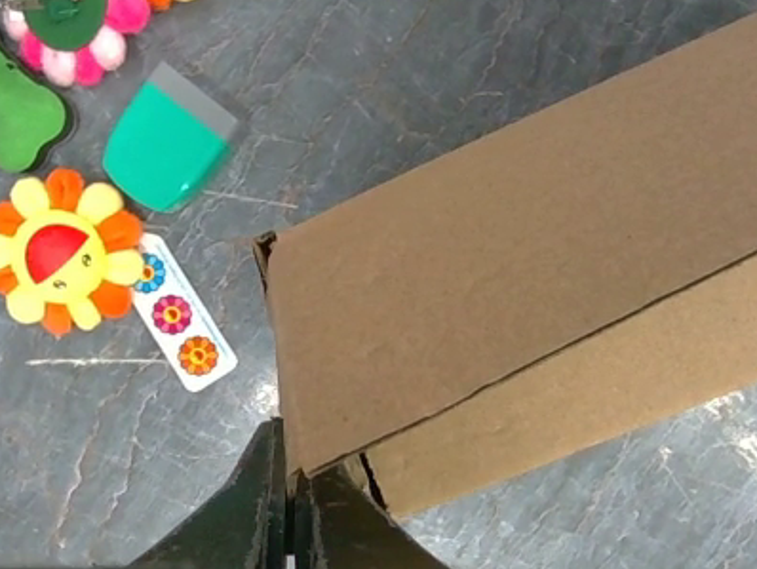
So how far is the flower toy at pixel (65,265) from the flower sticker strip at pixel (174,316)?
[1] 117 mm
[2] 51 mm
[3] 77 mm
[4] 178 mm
[2]
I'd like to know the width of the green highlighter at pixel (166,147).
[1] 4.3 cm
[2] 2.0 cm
[1]
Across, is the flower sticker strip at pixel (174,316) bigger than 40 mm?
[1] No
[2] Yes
[1]
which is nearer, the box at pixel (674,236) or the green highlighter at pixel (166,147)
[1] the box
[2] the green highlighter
[1]
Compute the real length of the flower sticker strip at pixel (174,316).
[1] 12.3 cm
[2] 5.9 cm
[2]
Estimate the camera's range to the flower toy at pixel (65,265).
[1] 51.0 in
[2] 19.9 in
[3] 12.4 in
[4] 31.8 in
[3]
